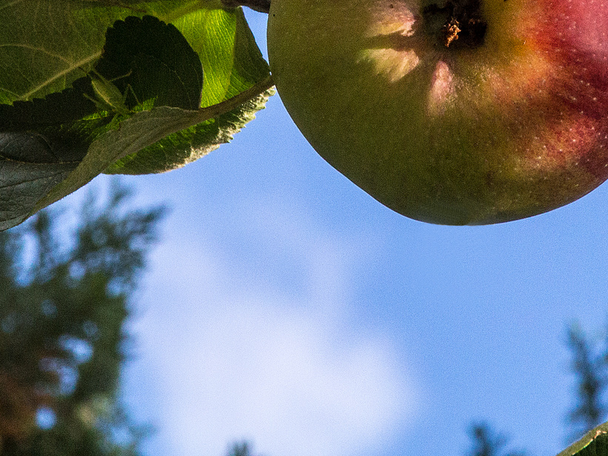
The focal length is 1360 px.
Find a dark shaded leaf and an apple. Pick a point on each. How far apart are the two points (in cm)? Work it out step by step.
Dark shaded leaf: at (161, 140), depth ≈ 27.7 cm
Apple: at (471, 25), depth ≈ 23.4 cm
Difference in the image plane ≈ 6.3 cm
Depth difference = 27.7 − 23.4 = 4.3 cm
Straight-line distance = √(difference in the image plane² + depth difference²) = √(6.3² + 4.3²) = 7.6 cm
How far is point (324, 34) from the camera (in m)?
0.233
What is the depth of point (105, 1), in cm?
27.0
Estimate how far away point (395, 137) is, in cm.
23.1
